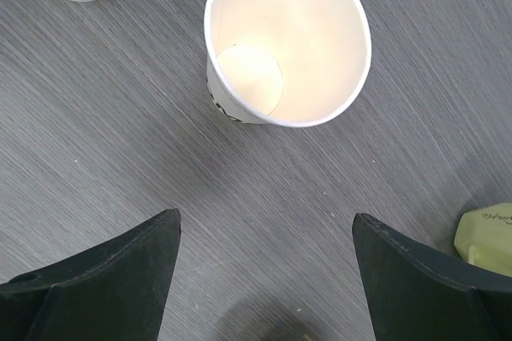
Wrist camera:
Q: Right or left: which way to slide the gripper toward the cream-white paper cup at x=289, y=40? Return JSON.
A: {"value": "right"}
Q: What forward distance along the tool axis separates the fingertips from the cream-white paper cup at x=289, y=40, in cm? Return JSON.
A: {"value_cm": 14.5}
